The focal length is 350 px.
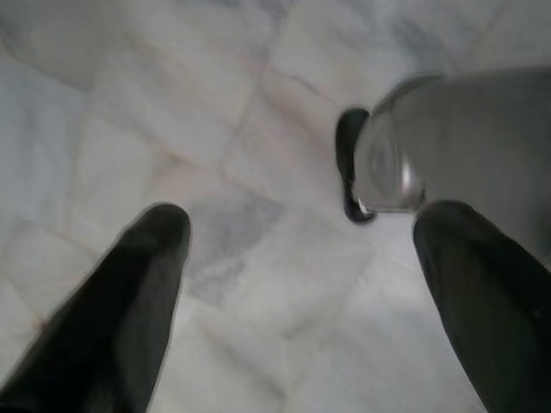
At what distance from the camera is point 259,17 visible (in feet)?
1.691

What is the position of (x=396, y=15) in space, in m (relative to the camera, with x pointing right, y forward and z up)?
(0.171, 0.499, 0.284)

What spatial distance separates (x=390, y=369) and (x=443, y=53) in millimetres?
529

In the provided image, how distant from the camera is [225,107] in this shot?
550mm

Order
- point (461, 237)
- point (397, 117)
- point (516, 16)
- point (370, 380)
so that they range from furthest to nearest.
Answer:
1. point (370, 380)
2. point (516, 16)
3. point (397, 117)
4. point (461, 237)

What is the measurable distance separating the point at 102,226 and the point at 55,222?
97 millimetres

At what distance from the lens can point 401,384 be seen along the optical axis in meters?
0.620

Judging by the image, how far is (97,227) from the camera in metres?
0.625

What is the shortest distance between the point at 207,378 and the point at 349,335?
0.285m

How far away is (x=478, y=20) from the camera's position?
492 mm

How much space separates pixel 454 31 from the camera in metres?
0.497

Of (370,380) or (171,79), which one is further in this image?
(370,380)

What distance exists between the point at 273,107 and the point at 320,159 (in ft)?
0.363

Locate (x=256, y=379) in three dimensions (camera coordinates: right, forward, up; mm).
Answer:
(-41, 652, -320)

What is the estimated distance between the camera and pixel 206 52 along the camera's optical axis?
1.752ft

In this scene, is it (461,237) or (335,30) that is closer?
(461,237)

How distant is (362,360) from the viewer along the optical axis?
62.0cm

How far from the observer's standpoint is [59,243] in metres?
0.646

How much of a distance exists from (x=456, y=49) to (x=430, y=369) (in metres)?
0.527

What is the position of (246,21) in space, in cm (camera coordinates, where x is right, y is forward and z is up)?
(-4.8, 51.8, 28.6)

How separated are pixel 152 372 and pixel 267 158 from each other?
0.502 metres

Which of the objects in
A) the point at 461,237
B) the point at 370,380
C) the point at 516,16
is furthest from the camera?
the point at 370,380

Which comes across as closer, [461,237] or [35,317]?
[461,237]
